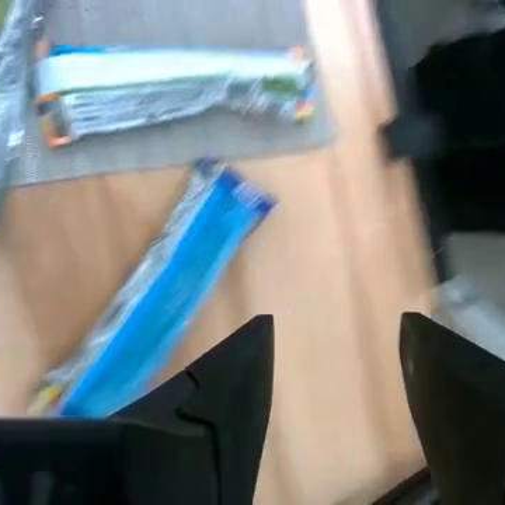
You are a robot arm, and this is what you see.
The bright blue bar at [157, 303] lies ahead of the gripper tips, along the gripper axis, by 83 mm.
To be in line with the bright blue bar at [157, 303], the fingertips should slide 73 mm left.
